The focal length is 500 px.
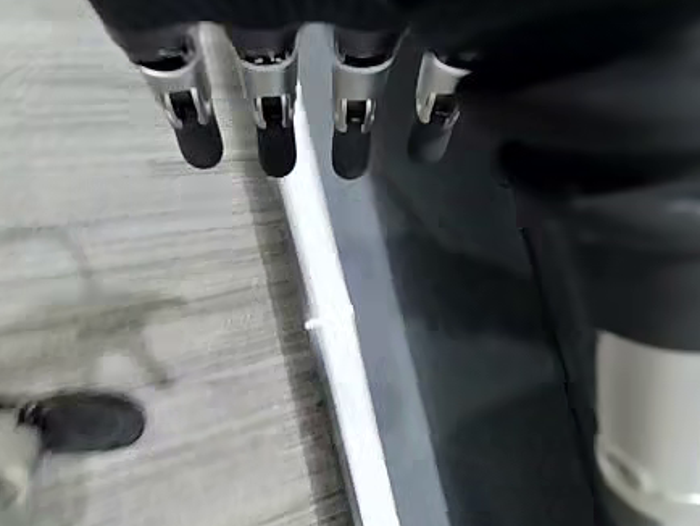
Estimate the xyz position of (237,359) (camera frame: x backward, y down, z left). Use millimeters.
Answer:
(-628, 122, 143)

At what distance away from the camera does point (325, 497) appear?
64.2 centimetres

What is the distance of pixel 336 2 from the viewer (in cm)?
8.7

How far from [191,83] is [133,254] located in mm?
510

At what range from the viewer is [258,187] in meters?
0.682

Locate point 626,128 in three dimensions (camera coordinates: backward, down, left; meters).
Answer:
(-0.062, -0.016, -0.033)

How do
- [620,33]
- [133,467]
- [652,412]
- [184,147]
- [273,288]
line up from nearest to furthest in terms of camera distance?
[620,33] → [652,412] → [184,147] → [133,467] → [273,288]

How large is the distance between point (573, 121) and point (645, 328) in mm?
33

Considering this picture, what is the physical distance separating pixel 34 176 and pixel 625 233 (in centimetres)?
64.6

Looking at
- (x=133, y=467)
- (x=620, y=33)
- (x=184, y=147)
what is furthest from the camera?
(x=133, y=467)

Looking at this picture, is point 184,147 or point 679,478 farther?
point 184,147

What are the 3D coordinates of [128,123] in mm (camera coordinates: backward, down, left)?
(-624, -171, 274)

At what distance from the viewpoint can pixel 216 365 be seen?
2.021 ft

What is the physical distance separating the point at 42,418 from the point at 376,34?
20.22 inches

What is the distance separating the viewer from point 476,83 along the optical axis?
7.5 centimetres

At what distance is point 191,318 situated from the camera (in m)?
0.613

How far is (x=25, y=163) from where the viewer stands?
1.870 feet

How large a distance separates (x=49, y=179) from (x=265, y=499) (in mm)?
457

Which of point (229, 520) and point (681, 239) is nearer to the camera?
point (681, 239)

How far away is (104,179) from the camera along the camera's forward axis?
23.63 inches

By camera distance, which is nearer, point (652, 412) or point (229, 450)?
point (652, 412)

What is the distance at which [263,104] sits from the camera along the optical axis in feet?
0.566

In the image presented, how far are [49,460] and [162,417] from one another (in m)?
0.119
